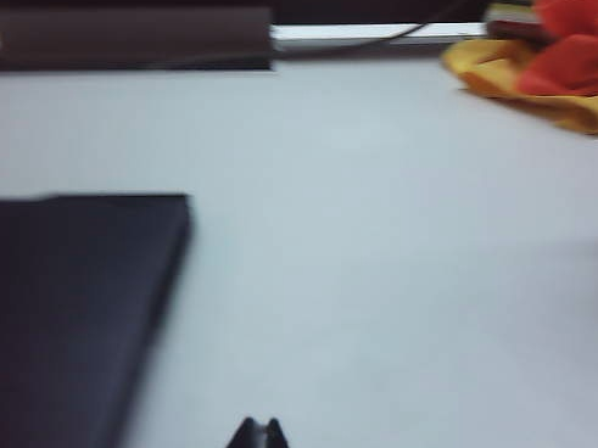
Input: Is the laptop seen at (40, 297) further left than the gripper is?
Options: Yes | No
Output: Yes
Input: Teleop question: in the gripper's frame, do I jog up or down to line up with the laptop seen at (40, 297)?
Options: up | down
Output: down
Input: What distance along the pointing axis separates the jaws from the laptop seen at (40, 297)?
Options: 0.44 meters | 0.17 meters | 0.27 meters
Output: 0.17 meters
